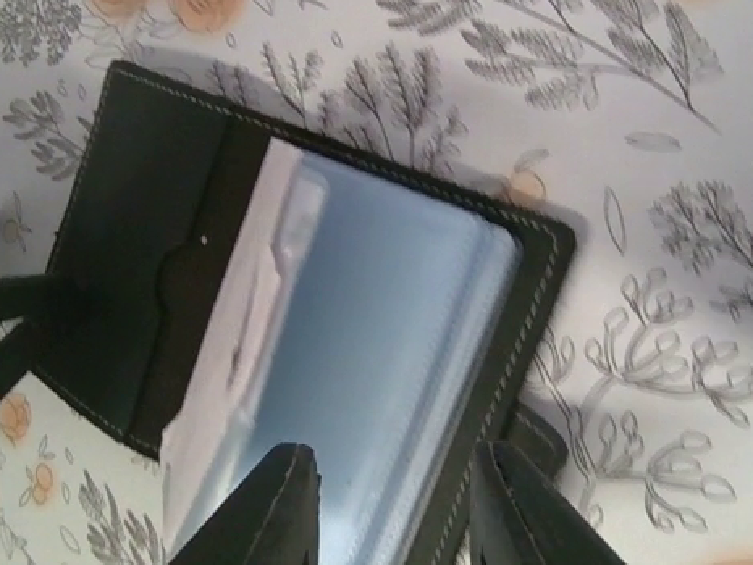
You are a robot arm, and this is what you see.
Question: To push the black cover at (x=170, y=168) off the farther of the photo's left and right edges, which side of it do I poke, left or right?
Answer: left

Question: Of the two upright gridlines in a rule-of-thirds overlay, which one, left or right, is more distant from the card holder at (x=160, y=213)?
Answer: right

